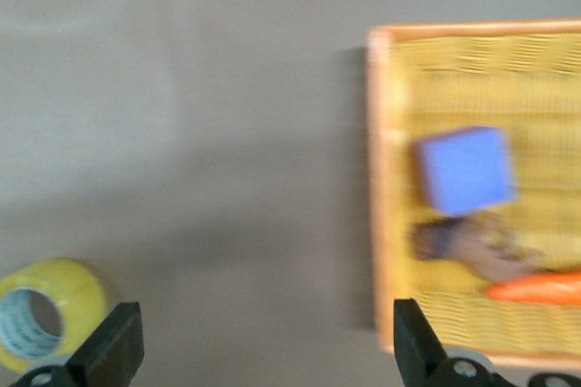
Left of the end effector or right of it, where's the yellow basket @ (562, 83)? right
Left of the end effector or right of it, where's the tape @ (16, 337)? left
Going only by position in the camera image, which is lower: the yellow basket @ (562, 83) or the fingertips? the fingertips
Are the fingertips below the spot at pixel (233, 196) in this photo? yes
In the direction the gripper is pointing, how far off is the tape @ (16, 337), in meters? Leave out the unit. 0.253
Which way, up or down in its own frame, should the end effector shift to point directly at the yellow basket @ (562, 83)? up
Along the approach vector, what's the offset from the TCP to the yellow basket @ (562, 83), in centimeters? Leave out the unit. 22.9
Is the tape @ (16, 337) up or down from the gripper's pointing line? down
